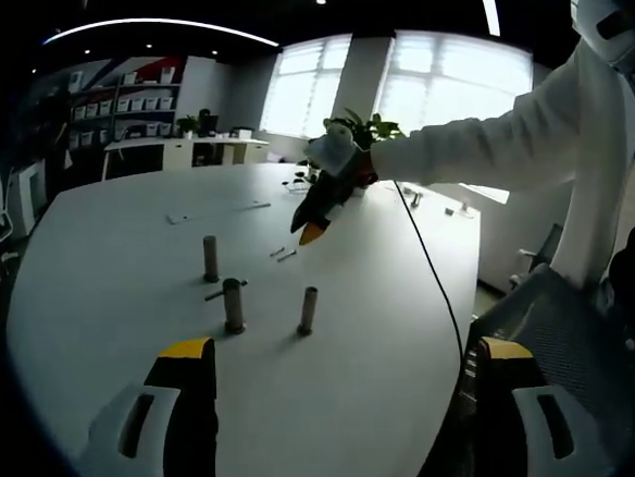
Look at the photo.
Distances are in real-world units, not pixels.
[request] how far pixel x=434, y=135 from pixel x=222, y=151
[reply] 3885 millimeters
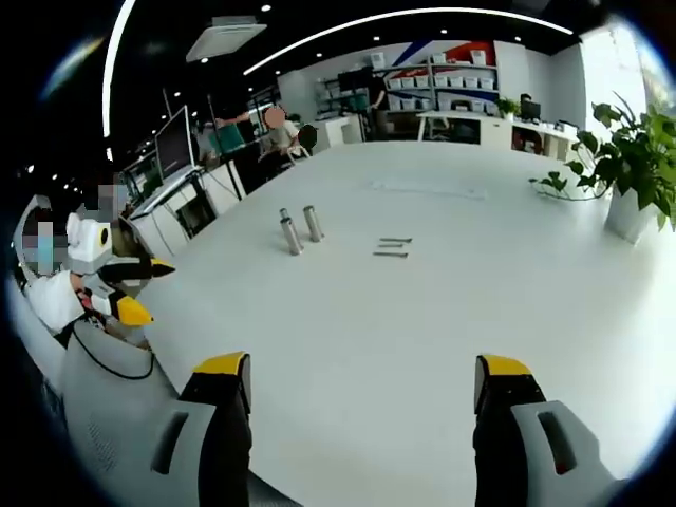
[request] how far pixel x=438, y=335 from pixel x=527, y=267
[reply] 182 millimeters
